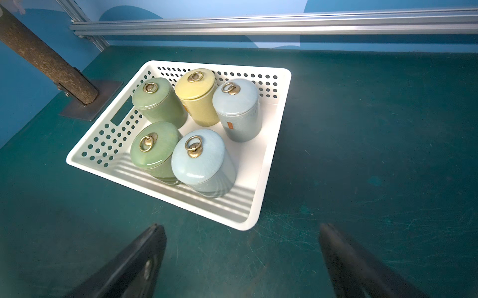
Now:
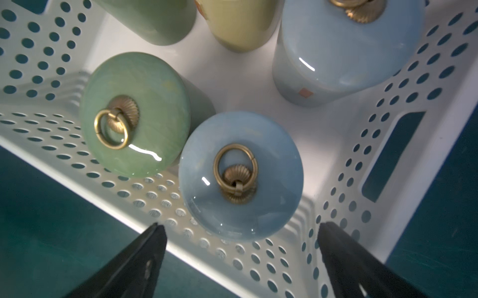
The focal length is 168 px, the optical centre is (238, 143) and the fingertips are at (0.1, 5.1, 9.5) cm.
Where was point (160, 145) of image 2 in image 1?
[164, 147]
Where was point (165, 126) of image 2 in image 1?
[167, 140]
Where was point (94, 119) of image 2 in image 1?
[139, 140]
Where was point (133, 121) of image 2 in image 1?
[155, 139]
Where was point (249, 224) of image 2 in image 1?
[200, 165]
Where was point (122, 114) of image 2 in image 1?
[151, 136]
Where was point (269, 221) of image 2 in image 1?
[209, 164]
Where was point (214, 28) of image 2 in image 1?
[193, 117]
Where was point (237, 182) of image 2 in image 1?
[194, 148]
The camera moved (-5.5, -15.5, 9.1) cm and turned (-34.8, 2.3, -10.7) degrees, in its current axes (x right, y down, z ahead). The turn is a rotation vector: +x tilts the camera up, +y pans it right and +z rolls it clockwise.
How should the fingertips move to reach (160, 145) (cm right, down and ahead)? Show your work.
Match in image 1: (164, 147)
Lens distortion: small
With the camera's turn undone = (164, 147) rotated by (34.8, -2.3, 10.7) degrees = (149, 11)
Disparity in y = 11 − 145 = -134 px
Pixels from centre = 11 − 143 = -132 px
Depth = (focal length × move down − pixels from centre × move ahead) / disparity = (168 × (-15.5) − (-132) × 9.1) / (-134) = (-2604 − (-1201.2)) / (-134) = -1402.8 / (-134) = 10.5 cm
Right of the camera = (x − centre x) × depth / focal length = (160 − 238) × 10.5 / 168 = -4.9 cm
Down from the camera = (y − centre y) × depth / focal length = (145 − 143) × 10.5 / 168 = 0.1 cm
Offset = (right, down, depth) − fingertips = (-4.9, 0.1, 10.5) − (0.1, 5.1, 9.5) = (-5.0, -5.0, 1.0) cm
Is that point where the fingertips would close? no
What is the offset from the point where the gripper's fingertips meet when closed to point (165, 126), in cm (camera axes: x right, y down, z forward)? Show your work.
Match in image 1: (167, 140)
Lens distortion: small
With the camera's turn undone = (167, 140) rotated by (34.8, -2.3, 10.7) degrees = (152, 1)
Disparity in y = 1 − 126 = -125 px
Pixels from centre = 1 − 143 = -142 px
Depth = (focal length × move down − pixels from centre × move ahead) / disparity = (168 × (-15.5) − (-142) × 9.1) / (-125) = (-2604 − (-1292.2)) / (-125) = -1311.8 / (-125) = 10.5 cm
Right of the camera = (x − centre x) × depth / focal length = (165 − 238) × 10.5 / 168 = -4.6 cm
Down from the camera = (y − centre y) × depth / focal length = (126 − 143) × 10.5 / 168 = -1.1 cm
Offset = (right, down, depth) − fingertips = (-4.6, -1.1, 10.5) − (0.1, 5.1, 9.5) = (-4.7, -6.2, 1.0) cm
Is that point where the fingertips would close? no
